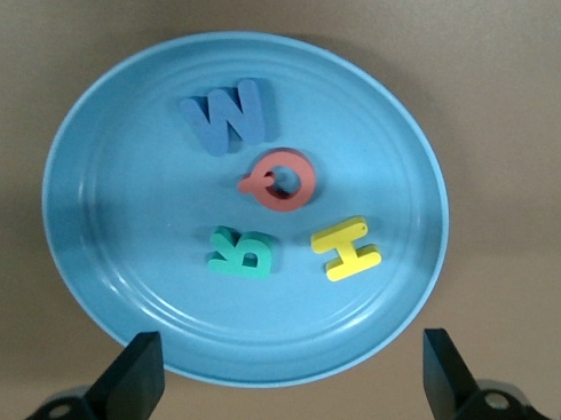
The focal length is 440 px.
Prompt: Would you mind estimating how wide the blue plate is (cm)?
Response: 19.3

